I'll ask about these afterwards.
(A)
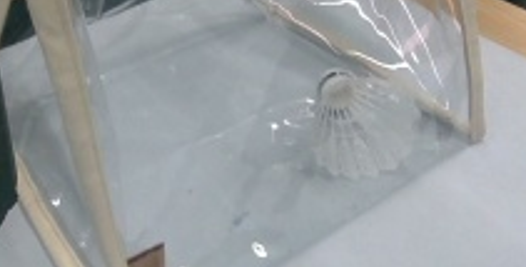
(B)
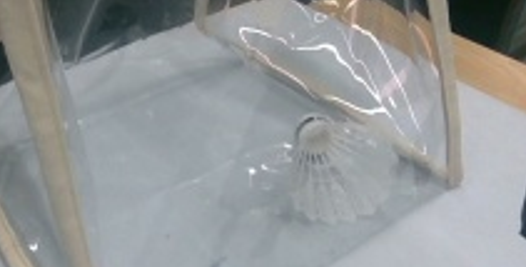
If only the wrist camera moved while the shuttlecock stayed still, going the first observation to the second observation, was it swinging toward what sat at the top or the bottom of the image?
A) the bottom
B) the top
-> B
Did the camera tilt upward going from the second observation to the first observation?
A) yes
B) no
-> B
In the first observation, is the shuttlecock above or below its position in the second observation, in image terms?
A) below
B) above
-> B
